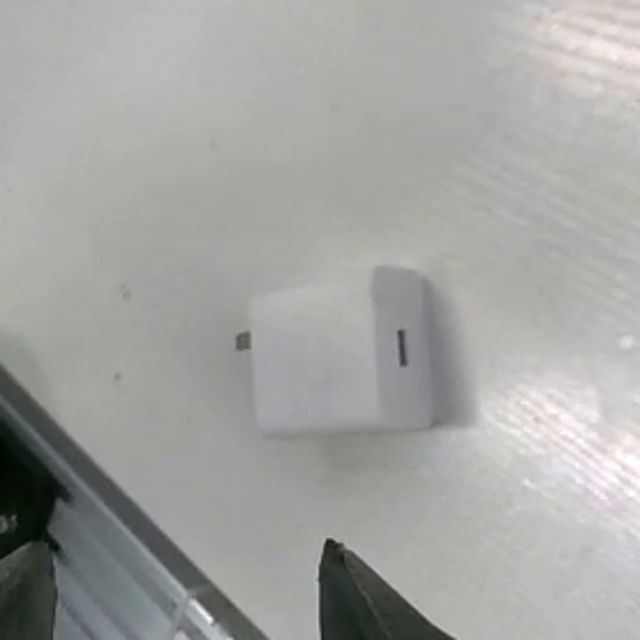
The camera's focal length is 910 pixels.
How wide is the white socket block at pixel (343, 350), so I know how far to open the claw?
about 6.3 cm
